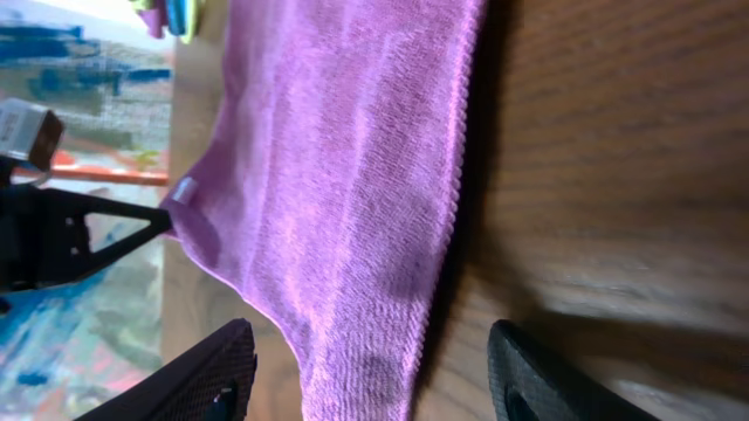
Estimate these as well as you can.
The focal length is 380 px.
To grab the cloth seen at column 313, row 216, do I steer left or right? Left
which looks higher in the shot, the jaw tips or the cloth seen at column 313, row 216 The cloth seen at column 313, row 216
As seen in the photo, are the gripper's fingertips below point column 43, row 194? Yes
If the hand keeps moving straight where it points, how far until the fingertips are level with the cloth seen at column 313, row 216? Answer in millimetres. 86 mm
